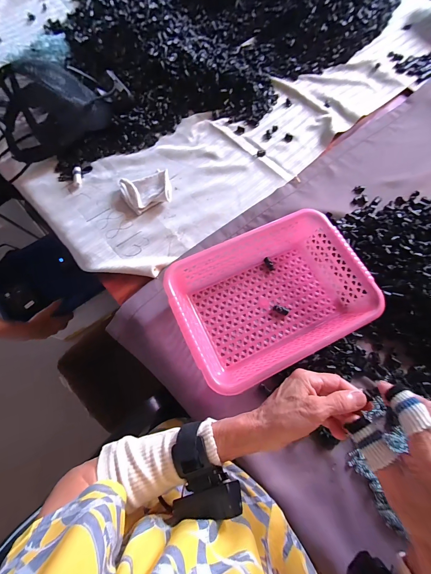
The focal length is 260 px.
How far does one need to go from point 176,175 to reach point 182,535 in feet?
1.921

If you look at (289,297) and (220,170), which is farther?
(220,170)

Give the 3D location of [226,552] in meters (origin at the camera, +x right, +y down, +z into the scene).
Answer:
(0.010, 0.245, 0.243)

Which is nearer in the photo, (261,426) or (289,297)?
(261,426)

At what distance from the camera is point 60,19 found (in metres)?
0.773

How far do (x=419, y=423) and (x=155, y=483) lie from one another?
260 millimetres

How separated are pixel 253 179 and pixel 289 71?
37.8cm

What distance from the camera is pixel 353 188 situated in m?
0.591

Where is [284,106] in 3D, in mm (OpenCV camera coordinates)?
(178, -465, 677)

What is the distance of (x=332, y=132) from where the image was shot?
622 mm

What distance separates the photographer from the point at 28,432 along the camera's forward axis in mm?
1836

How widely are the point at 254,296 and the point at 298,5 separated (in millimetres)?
837

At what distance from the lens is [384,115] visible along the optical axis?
669 millimetres

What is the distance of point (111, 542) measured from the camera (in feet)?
0.694

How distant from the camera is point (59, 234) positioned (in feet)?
1.733

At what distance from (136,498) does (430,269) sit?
1.816ft

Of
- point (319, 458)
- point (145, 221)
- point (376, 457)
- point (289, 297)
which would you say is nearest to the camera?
point (376, 457)

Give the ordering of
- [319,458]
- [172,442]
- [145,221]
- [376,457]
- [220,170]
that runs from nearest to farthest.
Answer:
1. [376,457]
2. [172,442]
3. [319,458]
4. [145,221]
5. [220,170]

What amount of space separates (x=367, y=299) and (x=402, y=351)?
4.63 inches

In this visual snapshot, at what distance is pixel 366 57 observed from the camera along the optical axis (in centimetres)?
73.6

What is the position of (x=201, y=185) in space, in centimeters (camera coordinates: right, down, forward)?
(-3.0, -22.3, 57.6)

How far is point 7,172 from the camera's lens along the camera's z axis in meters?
0.593

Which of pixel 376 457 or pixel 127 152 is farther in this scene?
pixel 127 152
